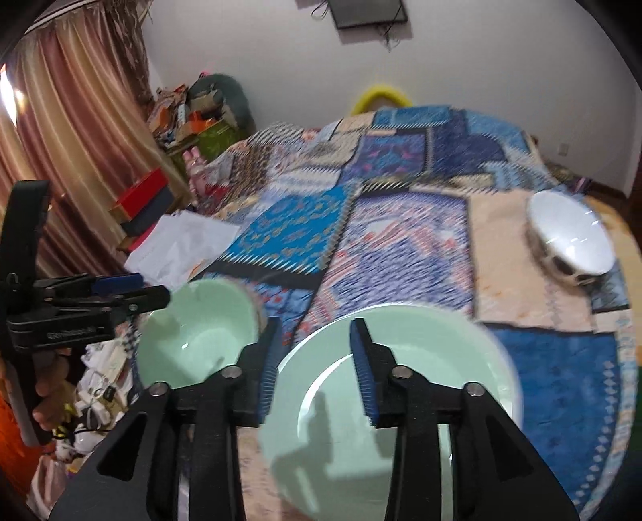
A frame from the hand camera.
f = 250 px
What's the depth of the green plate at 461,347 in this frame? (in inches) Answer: 6.4 inches
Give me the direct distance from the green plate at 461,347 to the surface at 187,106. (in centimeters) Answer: 193.2 centimeters
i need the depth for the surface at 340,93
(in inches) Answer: 48.5 inches
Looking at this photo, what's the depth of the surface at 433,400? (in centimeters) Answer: 6.1 centimeters
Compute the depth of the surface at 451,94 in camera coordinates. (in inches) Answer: 39.1 inches
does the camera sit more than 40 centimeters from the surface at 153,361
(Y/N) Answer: N
